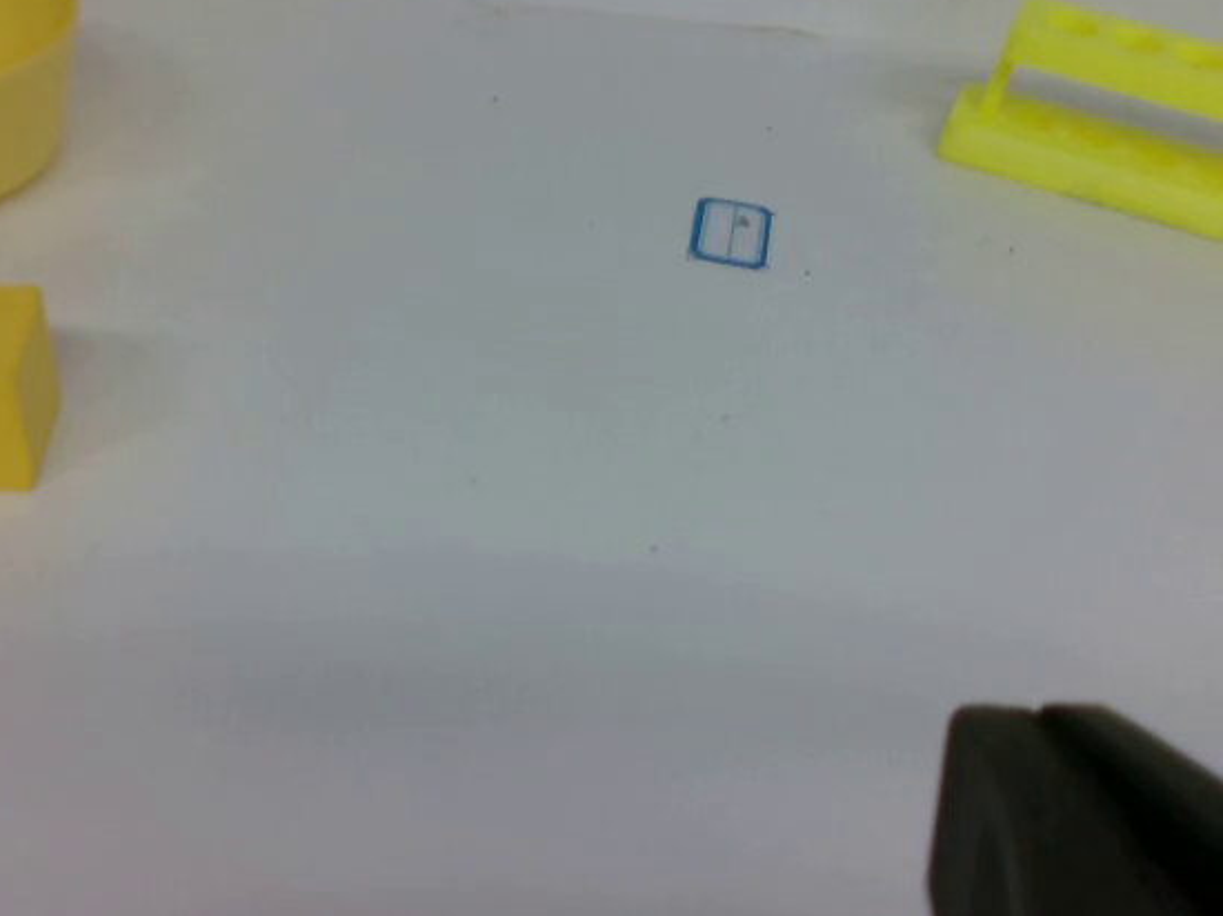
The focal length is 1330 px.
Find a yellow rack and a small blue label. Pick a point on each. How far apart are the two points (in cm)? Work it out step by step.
Yellow rack: at (1023, 138), depth: about 48.2 cm
Small blue label: at (730, 232), depth: about 44.9 cm
Offset in the image plane: about 11.6 cm
Depth offset = 48.2 - 44.9 = 3.3 cm
Distance = sqrt(offset in the image plane^2 + depth offset^2) = sqrt(11.6^2 + 3.3^2) = 12.1 cm
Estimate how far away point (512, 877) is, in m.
0.27
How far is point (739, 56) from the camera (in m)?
0.55
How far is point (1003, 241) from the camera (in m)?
0.46
